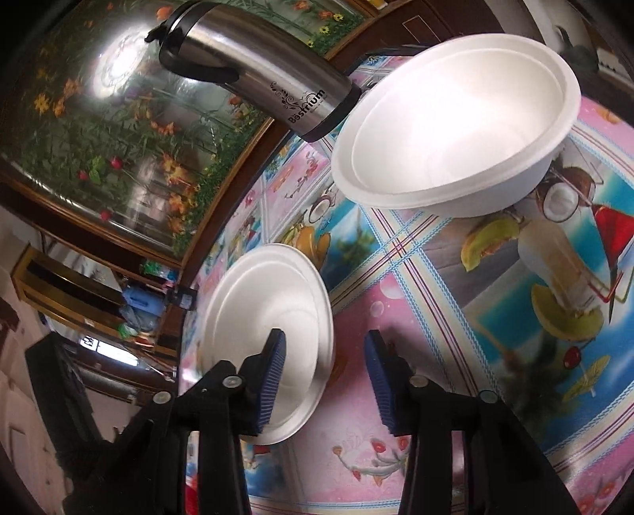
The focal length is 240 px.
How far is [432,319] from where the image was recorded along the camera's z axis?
114mm

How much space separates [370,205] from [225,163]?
124.5 cm

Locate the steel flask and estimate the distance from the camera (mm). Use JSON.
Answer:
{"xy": [254, 75], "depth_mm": 226}

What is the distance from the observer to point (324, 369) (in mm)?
112

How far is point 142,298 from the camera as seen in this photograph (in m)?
1.407

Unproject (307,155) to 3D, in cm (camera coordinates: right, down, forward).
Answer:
(-2.3, -17.1, 32.6)

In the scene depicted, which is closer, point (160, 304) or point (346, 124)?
point (346, 124)

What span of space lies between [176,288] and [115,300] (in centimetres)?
193.9

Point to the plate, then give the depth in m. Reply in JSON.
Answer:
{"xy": [262, 301], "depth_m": 0.193}

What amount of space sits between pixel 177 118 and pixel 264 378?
1.298m

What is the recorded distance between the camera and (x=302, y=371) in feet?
0.519

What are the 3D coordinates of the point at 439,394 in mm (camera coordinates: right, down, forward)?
(39, 41, 68)

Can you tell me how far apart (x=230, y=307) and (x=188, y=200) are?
124.2 centimetres

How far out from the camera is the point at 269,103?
269mm

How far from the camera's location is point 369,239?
171 mm

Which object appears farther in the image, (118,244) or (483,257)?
(118,244)

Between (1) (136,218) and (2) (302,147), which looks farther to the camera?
(1) (136,218)

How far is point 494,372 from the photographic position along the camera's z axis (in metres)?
0.080

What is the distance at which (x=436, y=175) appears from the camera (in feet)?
0.455

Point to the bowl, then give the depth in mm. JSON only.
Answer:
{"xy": [456, 131], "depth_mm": 129}
